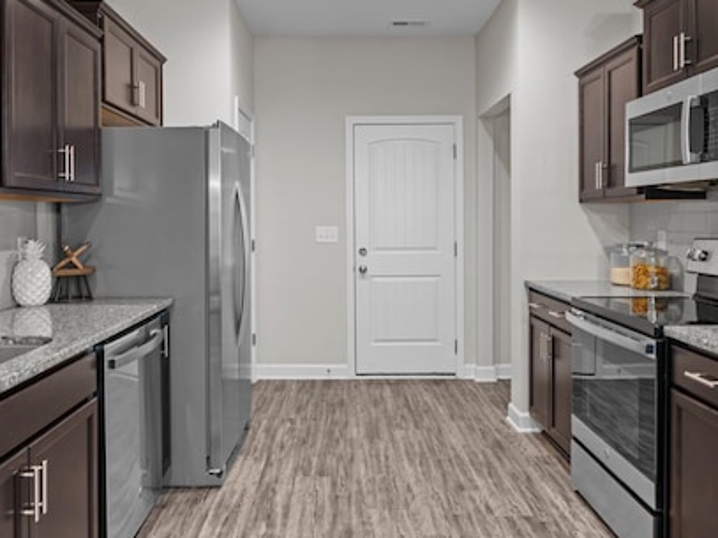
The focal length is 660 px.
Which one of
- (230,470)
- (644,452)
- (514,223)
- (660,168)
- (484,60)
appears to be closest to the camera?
(644,452)

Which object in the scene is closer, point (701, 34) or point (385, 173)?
point (701, 34)

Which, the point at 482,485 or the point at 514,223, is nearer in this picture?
the point at 482,485

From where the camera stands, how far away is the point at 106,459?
234cm

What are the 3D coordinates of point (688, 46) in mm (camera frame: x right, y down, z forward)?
(1357, -918, 2699)

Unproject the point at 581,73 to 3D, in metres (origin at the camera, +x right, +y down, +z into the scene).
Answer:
(1.31, -1.16, 3.87)

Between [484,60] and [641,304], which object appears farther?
[484,60]

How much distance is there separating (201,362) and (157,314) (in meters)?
0.35

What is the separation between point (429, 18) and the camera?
189 inches

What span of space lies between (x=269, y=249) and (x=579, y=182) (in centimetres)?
250

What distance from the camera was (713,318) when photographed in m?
2.53

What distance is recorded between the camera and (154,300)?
9.88 feet

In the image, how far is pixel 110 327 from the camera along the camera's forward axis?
92.2 inches

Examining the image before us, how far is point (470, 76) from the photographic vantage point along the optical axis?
5351mm

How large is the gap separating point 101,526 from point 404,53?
4219 mm

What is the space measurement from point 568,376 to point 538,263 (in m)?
0.88

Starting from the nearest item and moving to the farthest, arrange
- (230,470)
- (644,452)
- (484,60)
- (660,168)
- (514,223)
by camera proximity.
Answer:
(644,452) → (660,168) → (230,470) → (514,223) → (484,60)

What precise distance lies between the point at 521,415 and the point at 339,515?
163 cm

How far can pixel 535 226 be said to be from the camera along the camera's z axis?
4.04 metres

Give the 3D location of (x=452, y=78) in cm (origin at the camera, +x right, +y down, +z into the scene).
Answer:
(77, -157, 535)

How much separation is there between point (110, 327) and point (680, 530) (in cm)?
209

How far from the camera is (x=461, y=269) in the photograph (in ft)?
17.7

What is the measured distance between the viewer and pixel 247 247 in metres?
3.74
